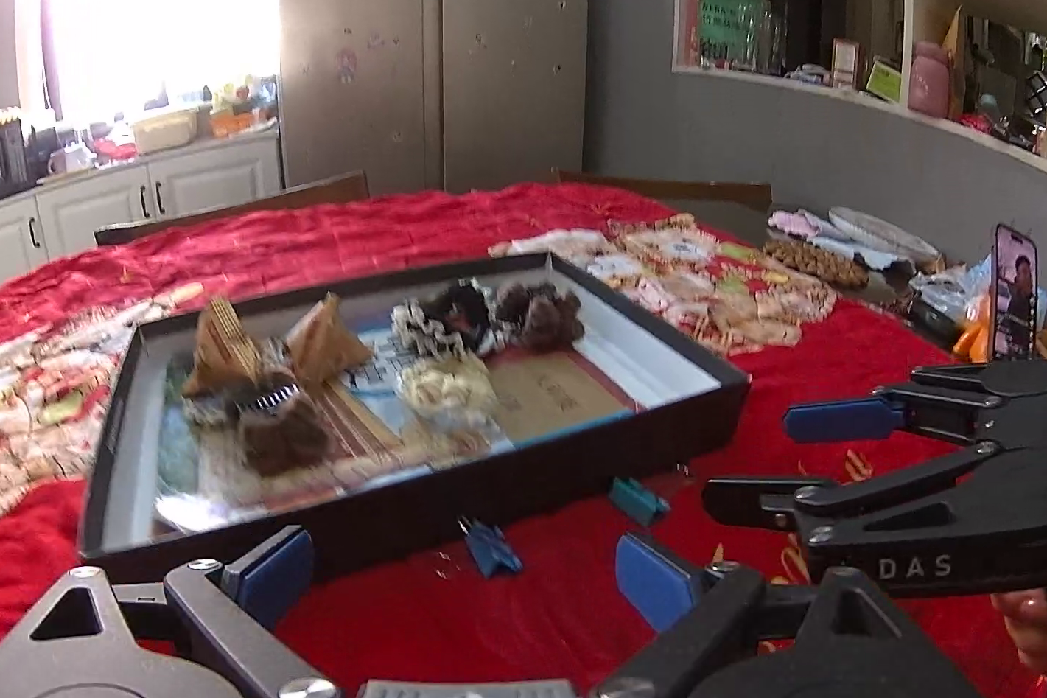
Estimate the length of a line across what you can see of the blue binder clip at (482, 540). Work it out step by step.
Real size ≈ 2.7 cm
Endpoints: (469, 519), (505, 574)
Apparent size = √((505 - 469)² + (574 - 519)²) = 66 px
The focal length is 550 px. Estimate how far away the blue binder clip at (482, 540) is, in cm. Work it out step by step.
Depth = focal length · real size / apparent size = 550 · 2.7 / 66 = 22.5 cm
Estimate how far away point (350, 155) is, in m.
1.374
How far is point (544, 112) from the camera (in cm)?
148.1
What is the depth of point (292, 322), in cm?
36.4
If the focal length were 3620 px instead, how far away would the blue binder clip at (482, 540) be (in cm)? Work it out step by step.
Depth = focal length · real size / apparent size = 3620 · 2.7 / 66 = 148.1 cm
